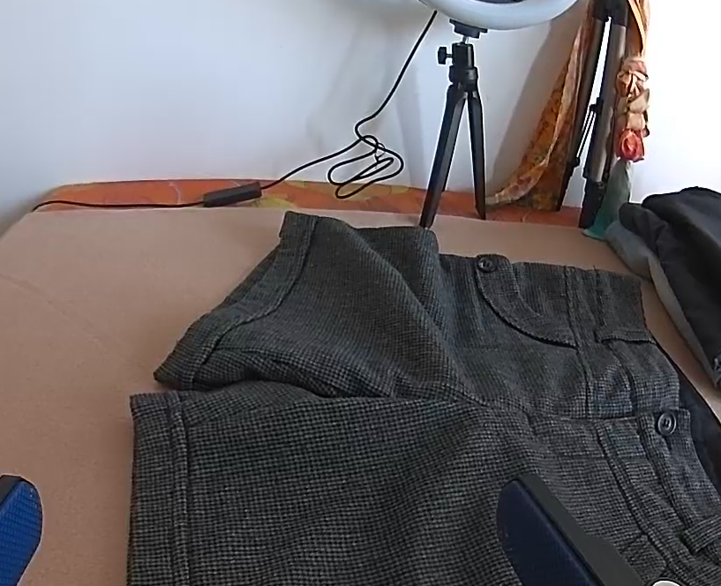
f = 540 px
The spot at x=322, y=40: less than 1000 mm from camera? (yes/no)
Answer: yes
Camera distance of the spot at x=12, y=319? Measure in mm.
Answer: It's about 381 mm away.
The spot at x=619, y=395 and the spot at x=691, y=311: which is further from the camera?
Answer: That's the spot at x=691, y=311.
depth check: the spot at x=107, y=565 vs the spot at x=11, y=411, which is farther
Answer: Probably the spot at x=11, y=411.
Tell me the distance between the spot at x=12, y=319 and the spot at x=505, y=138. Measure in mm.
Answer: Estimated: 579 mm.
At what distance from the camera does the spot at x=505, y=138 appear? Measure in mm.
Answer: Its depth is about 655 mm.
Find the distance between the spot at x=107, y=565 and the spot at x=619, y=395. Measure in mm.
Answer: My estimate is 335 mm.
